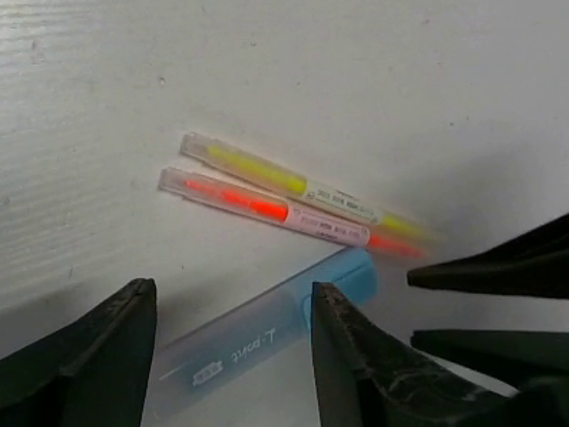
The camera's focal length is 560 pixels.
### Let me check the distance from the yellow stick at (x=260, y=172) to the blue tube at (x=260, y=334). Use centimetres. Leave out the unit.
6.2

### How far is the yellow stick at (x=260, y=172) from where the picture was taken, in centimetres? Leave out the unit.
21.6

### Checking: how far is the blue tube at (x=260, y=334) from my camera right now, in centimetres? Leave out the unit.
21.4

### Tell me the distance from the camera to the spot at pixel (x=82, y=72). Use centimetres. Leave out the unit.
17.5

### Would the spot at pixel (x=383, y=10) be more than 20 centimeters from the camera in this shot? Write 1 for yes and 0 for no.
1

### Let me know the depth of the spot at pixel (x=166, y=43). Use centimetres. Leave out the unit.
19.2

### Which is farther out, the spot at pixel (x=490, y=267) or the spot at pixel (x=75, y=36)?
spot at pixel (x=490, y=267)

### distance the spot at pixel (x=188, y=65) and the spot at pixel (x=82, y=72)
Use centimetres. Leave out the unit.
3.8

